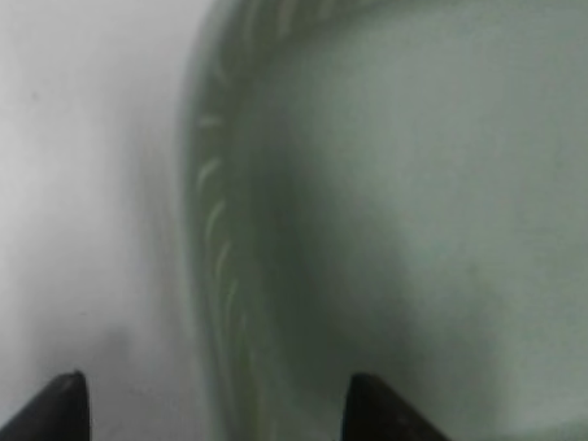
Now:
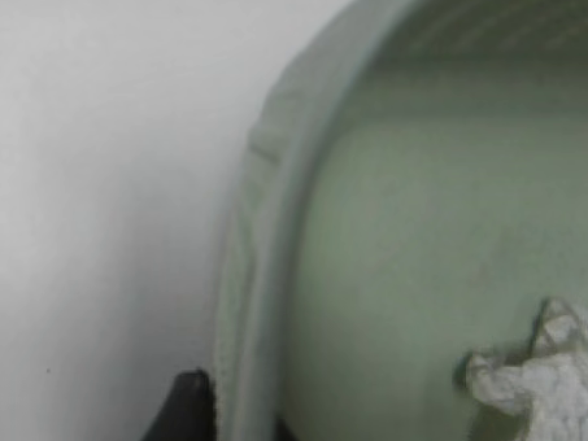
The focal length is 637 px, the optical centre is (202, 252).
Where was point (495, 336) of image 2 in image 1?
out of view
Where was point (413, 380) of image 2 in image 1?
out of view
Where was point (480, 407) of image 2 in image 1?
out of view
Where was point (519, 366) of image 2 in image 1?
out of view
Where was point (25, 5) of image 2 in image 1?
out of view
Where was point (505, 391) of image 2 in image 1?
out of view
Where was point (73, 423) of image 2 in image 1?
out of view
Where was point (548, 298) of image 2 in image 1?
out of view
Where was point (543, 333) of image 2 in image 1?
out of view
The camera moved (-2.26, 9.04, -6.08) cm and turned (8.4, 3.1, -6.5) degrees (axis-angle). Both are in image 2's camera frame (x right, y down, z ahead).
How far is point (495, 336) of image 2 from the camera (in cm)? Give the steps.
Same point in image 1: out of view, so can't triangulate
Depth ≈ 19.9 cm
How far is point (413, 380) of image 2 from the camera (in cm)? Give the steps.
Same point in image 1: out of view, so can't triangulate
Depth ≈ 20.0 cm
